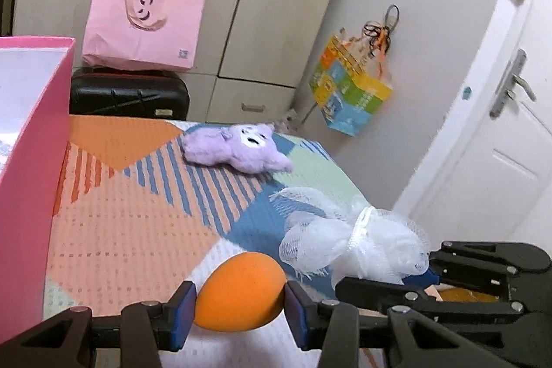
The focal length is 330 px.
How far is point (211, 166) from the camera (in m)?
0.338
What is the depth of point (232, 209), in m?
0.295
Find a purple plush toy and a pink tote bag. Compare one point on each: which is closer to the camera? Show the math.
Purple plush toy: at (246, 147), depth ≈ 31.9 cm
Pink tote bag: at (142, 22), depth ≈ 73.6 cm
Comparison: 31.9 < 73.6
Answer: purple plush toy
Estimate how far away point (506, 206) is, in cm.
95.2
